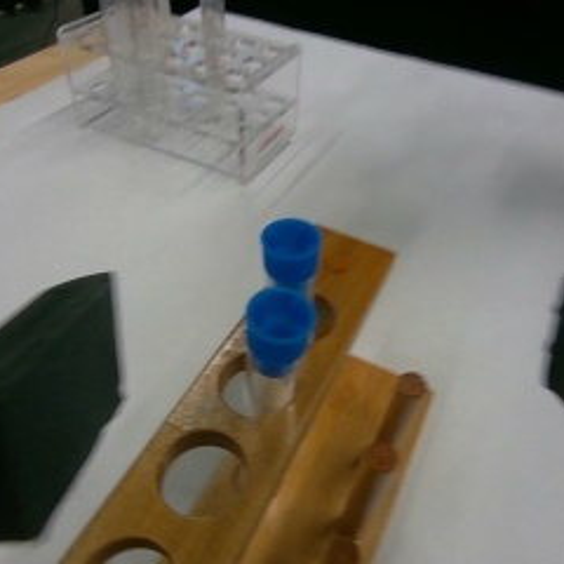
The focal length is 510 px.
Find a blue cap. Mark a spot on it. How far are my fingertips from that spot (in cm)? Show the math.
Where the fingertips would meet: at (330, 316), depth ≈ 11.4 cm
Blue cap: at (280, 316), depth ≈ 12.2 cm
Ahead = object depth − fingertip depth = 12.2 − 11.4 = 0.8 cm
Right of the fingertips ≈ -1.1 cm
Down from the fingertips ≈ 0.1 cm
Distance = √(ahead² + right² + down²) = √(0.8² + (-1.1)² + 0.1²) = 1.4 cm
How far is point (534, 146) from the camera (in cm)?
41.8
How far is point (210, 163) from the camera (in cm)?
37.0
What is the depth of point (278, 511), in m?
0.191
